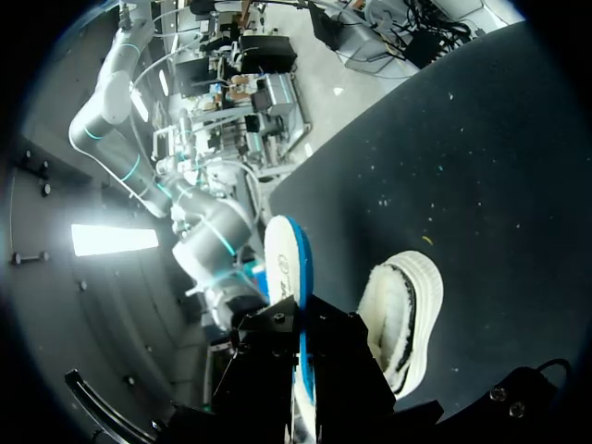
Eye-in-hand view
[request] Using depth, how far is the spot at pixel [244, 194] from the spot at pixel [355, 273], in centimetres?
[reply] Approx. 127.6 cm
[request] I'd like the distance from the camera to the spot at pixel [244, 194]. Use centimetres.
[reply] Approx. 143.3 cm
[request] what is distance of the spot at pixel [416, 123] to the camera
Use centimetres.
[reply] Approx. 13.9 cm
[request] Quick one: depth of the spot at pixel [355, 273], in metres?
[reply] Approx. 0.313 m
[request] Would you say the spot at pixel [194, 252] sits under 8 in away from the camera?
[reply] No
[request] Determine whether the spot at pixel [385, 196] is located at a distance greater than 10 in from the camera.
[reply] No
